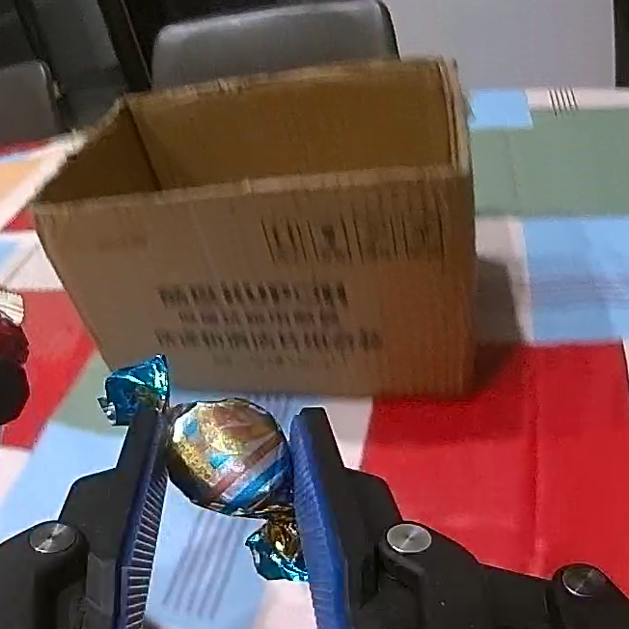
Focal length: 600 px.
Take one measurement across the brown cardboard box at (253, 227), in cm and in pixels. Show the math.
Physical span ≈ 20.1 cm
Edge pixels: (251, 77), (256, 390)
Span in the image = √((256 - 251)² + (390 - 77)²) = 313 px
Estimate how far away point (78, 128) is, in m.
1.978
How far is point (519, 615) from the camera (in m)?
0.062
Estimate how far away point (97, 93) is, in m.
1.876
